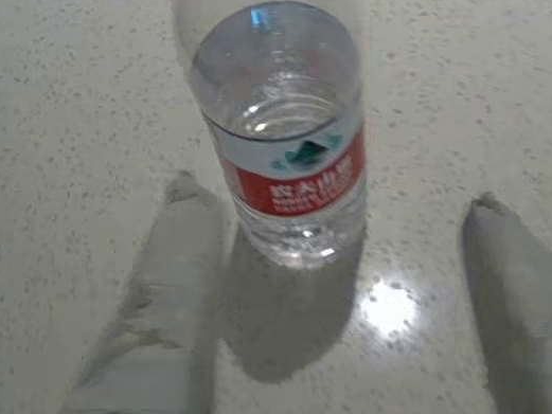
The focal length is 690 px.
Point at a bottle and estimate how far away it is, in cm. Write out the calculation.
Position in the image: (279, 124)
Opposite edges: (186, 78), (362, 69)
Span in the image = √((362 - 186)² + (78 - 69)²) = 176 px
True span ≈ 6.2 cm
Depth = focal length × true span / span in the image = 690 × 6.2 / 176 = 24.3 cm
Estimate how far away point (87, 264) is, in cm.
36.4
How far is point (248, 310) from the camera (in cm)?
34.4
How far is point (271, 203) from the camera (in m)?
0.284
